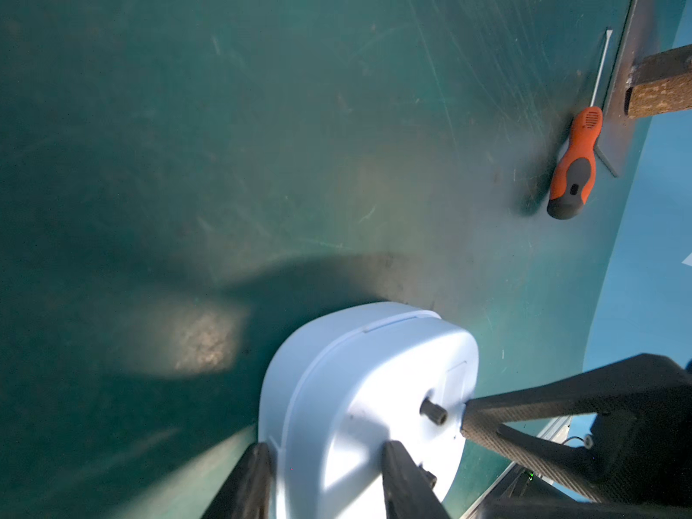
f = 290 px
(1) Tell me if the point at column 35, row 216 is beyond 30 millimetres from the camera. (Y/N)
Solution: Y
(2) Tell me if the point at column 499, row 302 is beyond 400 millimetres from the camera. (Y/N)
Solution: N
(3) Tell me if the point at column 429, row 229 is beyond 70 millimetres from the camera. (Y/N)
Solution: Y
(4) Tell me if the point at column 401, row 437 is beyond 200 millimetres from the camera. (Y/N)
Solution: N
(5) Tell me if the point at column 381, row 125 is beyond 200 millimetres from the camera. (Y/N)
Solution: N
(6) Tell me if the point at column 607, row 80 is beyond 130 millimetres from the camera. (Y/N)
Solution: Y
